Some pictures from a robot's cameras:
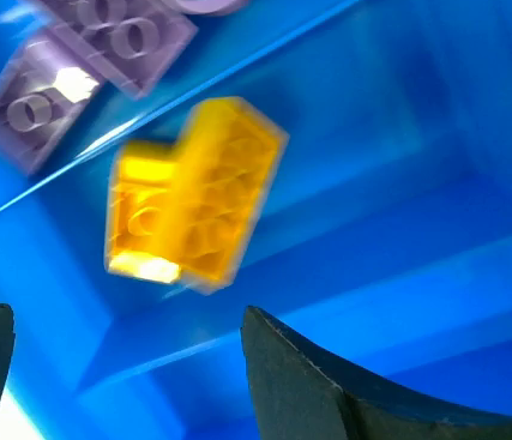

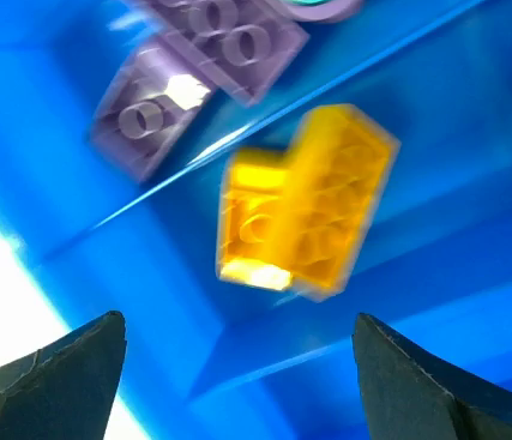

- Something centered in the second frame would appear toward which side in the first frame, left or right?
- Left.
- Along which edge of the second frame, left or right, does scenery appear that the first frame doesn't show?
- Left.
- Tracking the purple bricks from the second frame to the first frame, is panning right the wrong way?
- Yes.
